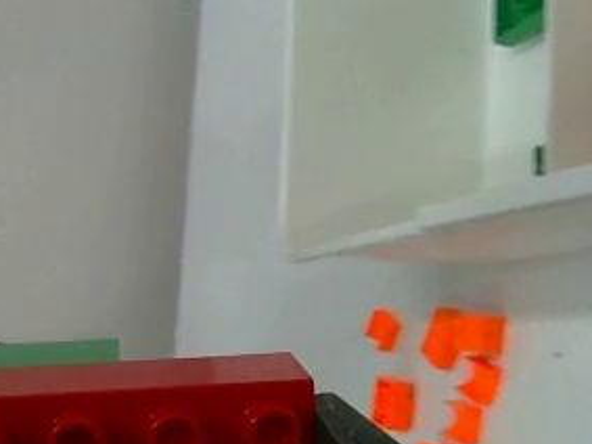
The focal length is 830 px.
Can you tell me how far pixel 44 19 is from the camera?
77.7 cm

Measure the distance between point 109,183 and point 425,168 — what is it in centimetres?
48.8

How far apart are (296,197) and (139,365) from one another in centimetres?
20.6

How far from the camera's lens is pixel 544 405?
0.328 m

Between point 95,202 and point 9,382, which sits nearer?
point 9,382

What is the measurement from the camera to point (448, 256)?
323mm

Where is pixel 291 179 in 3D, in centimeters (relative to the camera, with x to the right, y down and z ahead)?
(-0.3, -1.7, 34.2)

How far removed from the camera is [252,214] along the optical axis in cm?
60.8

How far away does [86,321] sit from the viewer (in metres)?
0.771

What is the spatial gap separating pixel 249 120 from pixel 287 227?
1.007 ft

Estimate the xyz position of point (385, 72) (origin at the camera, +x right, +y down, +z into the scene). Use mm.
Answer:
(36, -62, 364)

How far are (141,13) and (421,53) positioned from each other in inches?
20.12

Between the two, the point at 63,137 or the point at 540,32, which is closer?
the point at 540,32

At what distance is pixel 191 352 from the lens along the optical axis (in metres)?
0.694

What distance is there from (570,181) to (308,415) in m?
0.097

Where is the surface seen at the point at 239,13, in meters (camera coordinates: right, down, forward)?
(-0.047, -0.164, 0.677)

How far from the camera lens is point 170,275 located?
81.3 centimetres

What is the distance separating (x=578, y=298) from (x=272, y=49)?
345mm

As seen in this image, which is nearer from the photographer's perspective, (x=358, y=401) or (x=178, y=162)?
(x=358, y=401)

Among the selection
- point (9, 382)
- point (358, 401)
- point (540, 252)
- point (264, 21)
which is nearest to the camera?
point (9, 382)

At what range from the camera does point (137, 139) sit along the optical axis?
0.808 metres

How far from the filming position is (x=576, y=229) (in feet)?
0.850

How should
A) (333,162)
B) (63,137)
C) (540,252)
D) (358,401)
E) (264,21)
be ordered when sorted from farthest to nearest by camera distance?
(63,137) → (264,21) → (358,401) → (333,162) → (540,252)
